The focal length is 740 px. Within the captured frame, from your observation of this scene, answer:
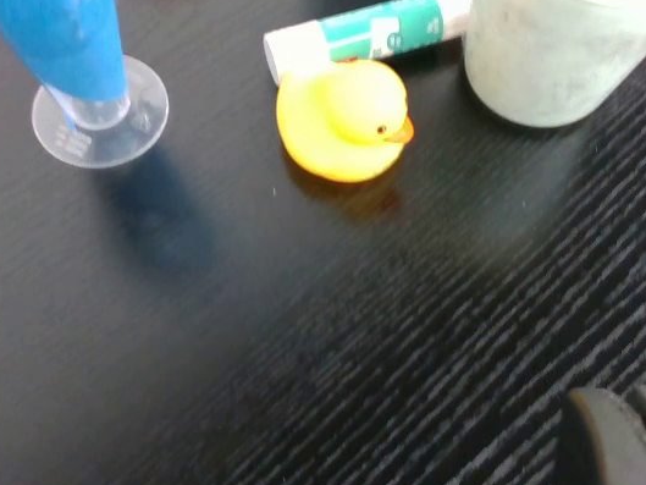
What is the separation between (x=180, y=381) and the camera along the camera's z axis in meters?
0.246

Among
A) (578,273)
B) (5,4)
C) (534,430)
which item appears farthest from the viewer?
(578,273)

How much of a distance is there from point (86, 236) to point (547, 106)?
175 millimetres

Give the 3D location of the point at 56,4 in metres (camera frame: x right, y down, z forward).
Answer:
(-0.073, -0.066, 0.209)

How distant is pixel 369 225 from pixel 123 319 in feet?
0.305

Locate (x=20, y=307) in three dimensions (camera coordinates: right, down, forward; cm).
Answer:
(-10.3, 2.2, 25.7)

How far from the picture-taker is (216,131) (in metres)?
0.291

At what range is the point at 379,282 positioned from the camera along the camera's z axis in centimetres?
26.4

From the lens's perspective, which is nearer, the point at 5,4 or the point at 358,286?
the point at 5,4

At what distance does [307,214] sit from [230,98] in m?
0.061

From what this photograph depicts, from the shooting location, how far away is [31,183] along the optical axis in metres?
0.279

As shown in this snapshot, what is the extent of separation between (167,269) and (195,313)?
0.066 ft

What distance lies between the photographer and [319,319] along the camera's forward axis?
257 mm

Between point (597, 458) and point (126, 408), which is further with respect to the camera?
point (126, 408)

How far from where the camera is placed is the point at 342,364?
0.250 m

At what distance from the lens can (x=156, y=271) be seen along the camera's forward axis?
0.264 metres

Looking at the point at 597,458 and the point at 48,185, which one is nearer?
the point at 597,458

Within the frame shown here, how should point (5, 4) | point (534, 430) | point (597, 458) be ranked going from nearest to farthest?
point (597, 458) → point (5, 4) → point (534, 430)

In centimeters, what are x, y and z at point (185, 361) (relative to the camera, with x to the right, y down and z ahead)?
(-4.6, 4.0, 25.0)

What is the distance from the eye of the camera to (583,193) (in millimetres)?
282

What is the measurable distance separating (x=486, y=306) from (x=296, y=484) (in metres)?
0.089

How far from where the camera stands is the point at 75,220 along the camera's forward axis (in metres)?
0.272

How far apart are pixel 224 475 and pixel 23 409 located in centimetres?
6.8
